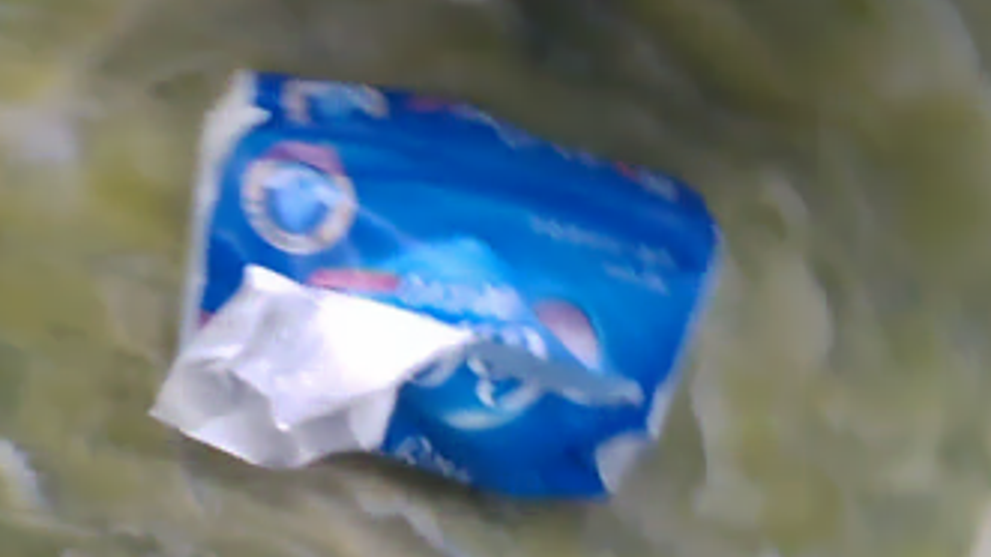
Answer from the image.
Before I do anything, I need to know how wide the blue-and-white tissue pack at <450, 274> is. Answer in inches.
Around 5.6 inches
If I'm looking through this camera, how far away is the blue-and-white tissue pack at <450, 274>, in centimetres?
Around 38.1 centimetres
